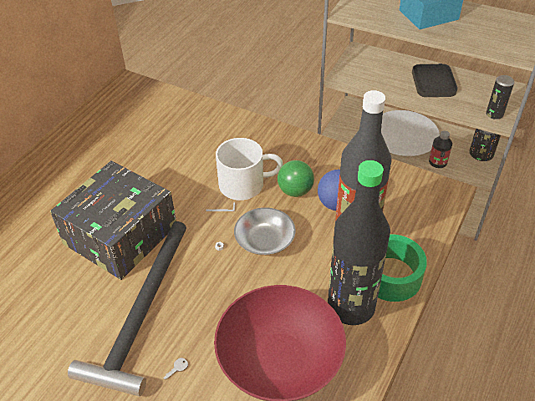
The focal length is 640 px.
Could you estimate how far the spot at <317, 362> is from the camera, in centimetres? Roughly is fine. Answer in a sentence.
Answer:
In this image, the depth of the spot at <317, 362> is roughly 94 centimeters.
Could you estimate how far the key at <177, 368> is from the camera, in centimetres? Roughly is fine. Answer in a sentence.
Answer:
In this image, the depth of the key at <177, 368> is roughly 94 centimeters.
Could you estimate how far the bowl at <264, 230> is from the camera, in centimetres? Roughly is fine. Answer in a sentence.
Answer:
In this image, the depth of the bowl at <264, 230> is roughly 112 centimeters.
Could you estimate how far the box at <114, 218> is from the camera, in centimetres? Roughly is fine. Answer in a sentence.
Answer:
In this image, the depth of the box at <114, 218> is roughly 103 centimeters.
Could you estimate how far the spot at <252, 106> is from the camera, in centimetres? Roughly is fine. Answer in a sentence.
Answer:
In this image, the depth of the spot at <252, 106> is roughly 281 centimeters.
